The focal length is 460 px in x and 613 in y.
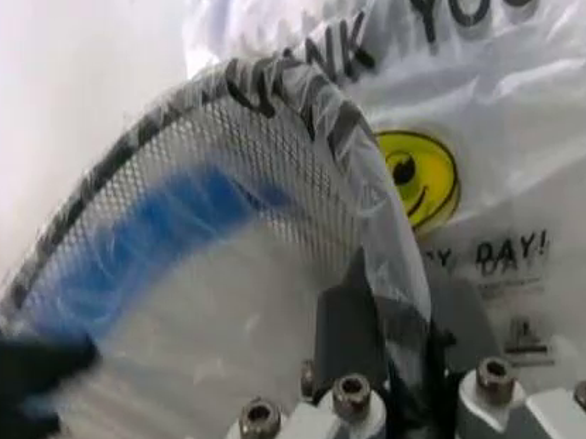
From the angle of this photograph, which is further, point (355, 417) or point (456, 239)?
point (456, 239)

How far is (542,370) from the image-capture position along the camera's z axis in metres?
0.346

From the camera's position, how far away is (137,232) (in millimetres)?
203

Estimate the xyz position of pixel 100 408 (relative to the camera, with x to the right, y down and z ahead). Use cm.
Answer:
(-8.6, 6.5, 21.1)

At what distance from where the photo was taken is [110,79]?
0.465m

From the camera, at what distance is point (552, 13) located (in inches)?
10.94

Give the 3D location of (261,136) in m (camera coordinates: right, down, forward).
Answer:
(-0.010, -0.021, 0.160)

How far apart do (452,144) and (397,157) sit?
3.9cm

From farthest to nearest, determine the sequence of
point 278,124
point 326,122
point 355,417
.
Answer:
point 278,124, point 326,122, point 355,417

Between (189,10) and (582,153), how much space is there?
31.9 cm

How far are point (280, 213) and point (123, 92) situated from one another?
0.342m

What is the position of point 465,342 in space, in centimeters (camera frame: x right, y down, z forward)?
(3.7, 2.0, 9.4)

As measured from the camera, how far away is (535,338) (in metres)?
0.340

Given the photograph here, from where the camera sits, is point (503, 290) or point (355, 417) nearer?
point (355, 417)

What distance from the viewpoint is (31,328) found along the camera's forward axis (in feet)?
0.679

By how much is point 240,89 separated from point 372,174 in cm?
6.2

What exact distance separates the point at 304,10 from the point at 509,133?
0.515 ft

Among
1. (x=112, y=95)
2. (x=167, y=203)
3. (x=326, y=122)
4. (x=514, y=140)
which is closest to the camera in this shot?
(x=326, y=122)

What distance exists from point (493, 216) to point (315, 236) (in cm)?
20.0

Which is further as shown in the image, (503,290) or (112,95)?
(112,95)

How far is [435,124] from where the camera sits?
1.030ft

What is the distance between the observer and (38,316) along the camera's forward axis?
207 mm

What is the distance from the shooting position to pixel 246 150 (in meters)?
0.168
